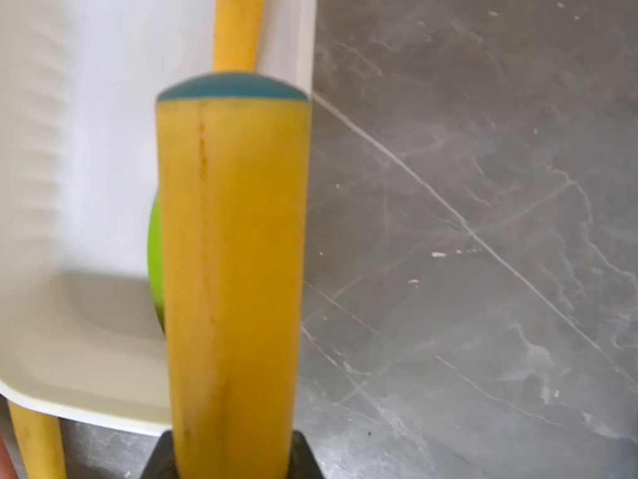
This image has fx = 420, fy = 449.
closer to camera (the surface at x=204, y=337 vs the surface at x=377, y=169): the surface at x=204, y=337
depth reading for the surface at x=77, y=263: 23.3 cm
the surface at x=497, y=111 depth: 23.0 cm
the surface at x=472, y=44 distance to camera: 22.9 cm
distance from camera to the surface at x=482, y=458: 24.1 cm
